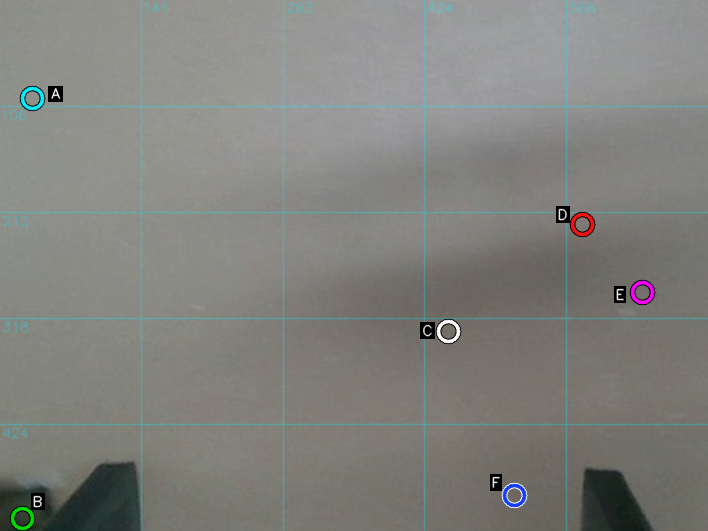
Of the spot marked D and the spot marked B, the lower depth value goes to the spot marked D.
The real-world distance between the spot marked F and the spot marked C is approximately 125 mm.
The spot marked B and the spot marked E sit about 466 mm from each other.
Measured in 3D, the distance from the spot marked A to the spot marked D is 371 mm.
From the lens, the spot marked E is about 478 mm away.
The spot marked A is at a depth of 510 mm.
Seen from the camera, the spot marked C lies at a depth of 503 mm.
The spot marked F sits 522 mm from the camera.
